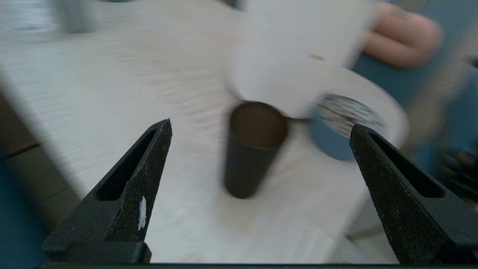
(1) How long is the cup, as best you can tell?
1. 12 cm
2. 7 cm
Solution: 1
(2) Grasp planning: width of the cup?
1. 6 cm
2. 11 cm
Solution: 1
